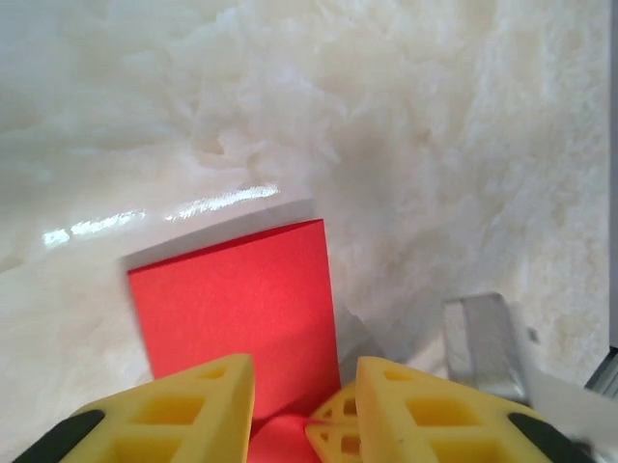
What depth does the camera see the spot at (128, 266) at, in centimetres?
About 15.0 cm from the camera.
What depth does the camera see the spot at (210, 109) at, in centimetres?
About 16.4 cm from the camera.
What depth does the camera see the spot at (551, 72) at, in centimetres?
About 36.6 cm from the camera.
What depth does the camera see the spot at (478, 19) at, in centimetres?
About 28.2 cm from the camera.
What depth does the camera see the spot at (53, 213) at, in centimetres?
About 13.3 cm from the camera.
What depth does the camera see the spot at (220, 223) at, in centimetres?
About 17.2 cm from the camera.
